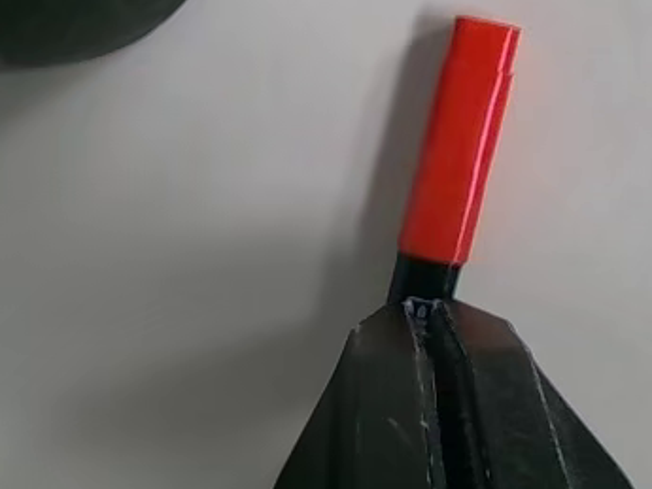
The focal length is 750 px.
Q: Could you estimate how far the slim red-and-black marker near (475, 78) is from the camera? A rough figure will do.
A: 9cm
